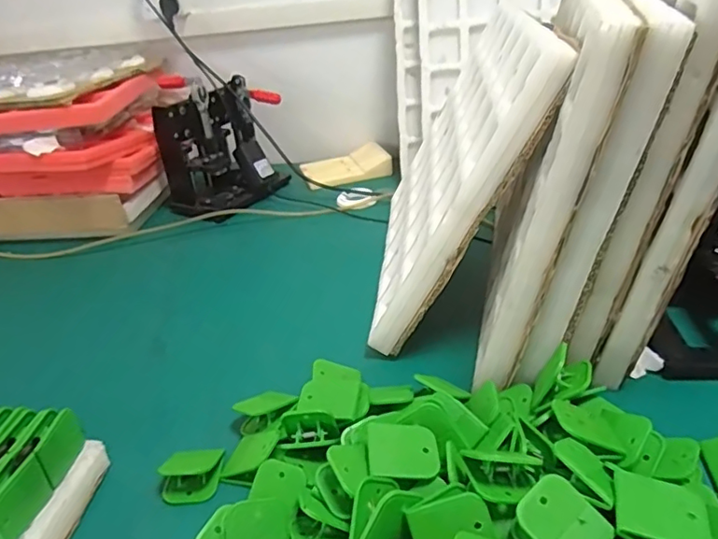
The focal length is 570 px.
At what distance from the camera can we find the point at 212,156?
1.01m

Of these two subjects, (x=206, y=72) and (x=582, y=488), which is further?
(x=206, y=72)

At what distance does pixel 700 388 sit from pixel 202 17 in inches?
41.35

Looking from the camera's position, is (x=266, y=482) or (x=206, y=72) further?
(x=206, y=72)

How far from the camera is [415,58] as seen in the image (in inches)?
40.02

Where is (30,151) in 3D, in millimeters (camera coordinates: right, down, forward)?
(-504, -181, 877)

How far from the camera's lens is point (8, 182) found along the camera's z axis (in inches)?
36.85

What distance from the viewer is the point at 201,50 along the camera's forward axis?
1.17m

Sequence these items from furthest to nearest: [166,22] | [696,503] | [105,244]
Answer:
[166,22] → [105,244] → [696,503]

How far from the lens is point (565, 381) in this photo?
49.8 cm

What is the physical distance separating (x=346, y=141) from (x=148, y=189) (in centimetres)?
50.7

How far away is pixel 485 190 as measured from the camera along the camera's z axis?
52.4 cm

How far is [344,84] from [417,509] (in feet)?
3.42

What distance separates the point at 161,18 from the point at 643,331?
997 mm

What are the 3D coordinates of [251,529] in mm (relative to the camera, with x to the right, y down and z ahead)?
(-80, 193, 421)

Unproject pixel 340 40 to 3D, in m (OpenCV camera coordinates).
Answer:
(-0.039, -0.481, 1.200)

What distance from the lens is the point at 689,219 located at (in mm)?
453

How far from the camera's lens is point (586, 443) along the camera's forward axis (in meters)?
0.44

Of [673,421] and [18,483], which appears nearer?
[18,483]

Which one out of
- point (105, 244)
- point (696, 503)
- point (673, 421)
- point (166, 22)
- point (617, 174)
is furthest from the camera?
point (166, 22)

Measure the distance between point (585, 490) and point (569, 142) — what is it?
0.816 feet

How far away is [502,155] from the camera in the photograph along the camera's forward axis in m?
0.51
